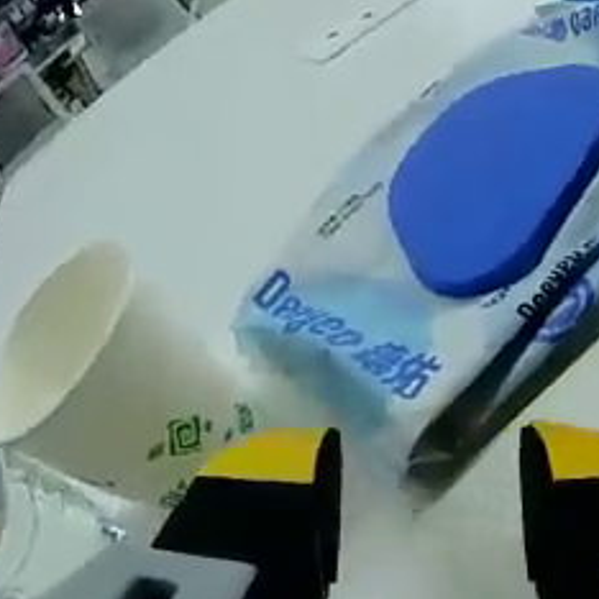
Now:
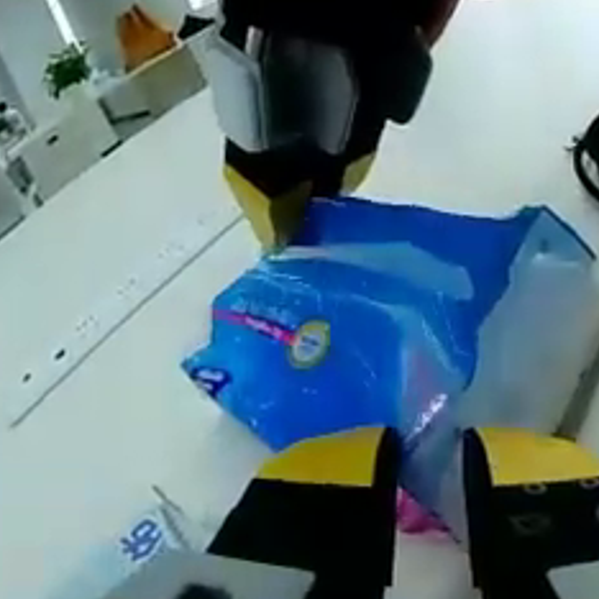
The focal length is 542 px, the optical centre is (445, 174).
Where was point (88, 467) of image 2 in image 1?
[436, 54]
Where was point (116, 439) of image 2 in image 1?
[461, 35]
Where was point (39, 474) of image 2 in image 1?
[376, 74]
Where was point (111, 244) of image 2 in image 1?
out of view
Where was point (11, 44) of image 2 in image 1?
out of view
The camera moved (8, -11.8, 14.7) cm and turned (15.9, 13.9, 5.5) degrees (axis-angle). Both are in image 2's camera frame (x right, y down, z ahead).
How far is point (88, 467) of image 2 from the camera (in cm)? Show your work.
Same point in image 1: (436, 54)
Lens distortion: too large to triangulate
Estimated depth ≈ 19.1 cm
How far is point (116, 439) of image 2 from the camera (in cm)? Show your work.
Same point in image 1: (461, 35)
Lens distortion: too large to triangulate
Estimated depth ≈ 20.4 cm
